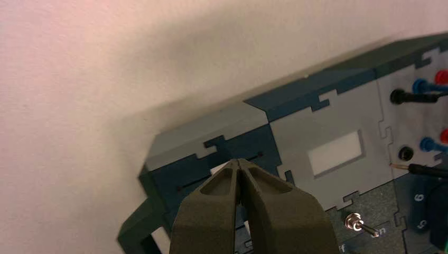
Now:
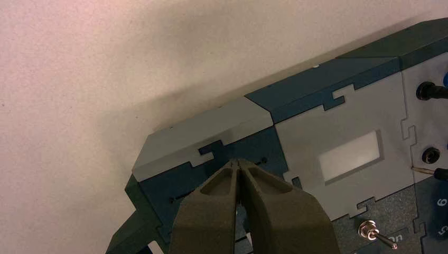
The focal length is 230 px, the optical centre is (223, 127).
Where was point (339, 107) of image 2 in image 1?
[325, 109]
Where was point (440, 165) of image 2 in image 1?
[414, 161]
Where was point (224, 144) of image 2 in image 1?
[226, 139]
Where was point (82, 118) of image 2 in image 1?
[95, 119]
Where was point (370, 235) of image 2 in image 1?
[355, 226]
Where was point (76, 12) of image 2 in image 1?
[96, 25]
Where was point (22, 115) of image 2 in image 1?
[42, 115]
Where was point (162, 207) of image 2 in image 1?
[170, 194]
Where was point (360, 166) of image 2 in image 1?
[344, 162]
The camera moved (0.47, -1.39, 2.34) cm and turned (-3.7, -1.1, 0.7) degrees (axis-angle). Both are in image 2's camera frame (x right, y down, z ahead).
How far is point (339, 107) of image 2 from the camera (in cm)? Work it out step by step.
In image 1: (325, 109)
Lens distortion: small
Without the rotation = (325, 109) rotated by (3.7, 1.1, -0.7) degrees = (331, 92)
Disparity in y = 92 - 107 = -15 px
Pixels from centre = 92 - 127 = -35 px
Depth = (focal length × move down - pixels from centre × move ahead) / disparity = (230 × (-1.39) - (-35) × 2.34) / (-15) = (-319.7 - (-81.9)) / (-15) = -237.8 / (-15) = 15.9 cm
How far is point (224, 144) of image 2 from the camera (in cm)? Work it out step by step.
In image 1: (226, 139)
Lens distortion: small
Without the rotation = (226, 139) rotated by (3.7, 1.1, -0.7) degrees = (230, 124)
Disparity in y = 124 - 144 = -20 px
Pixels from centre = 124 - 127 = -3 px
Depth = (focal length × move down - pixels from centre × move ahead) / disparity = (230 × (-1.39) - (-3) × 2.34) / (-20) = (-319.7 - (-7.02)) / (-20) = -312.68 / (-20) = 15.6 cm
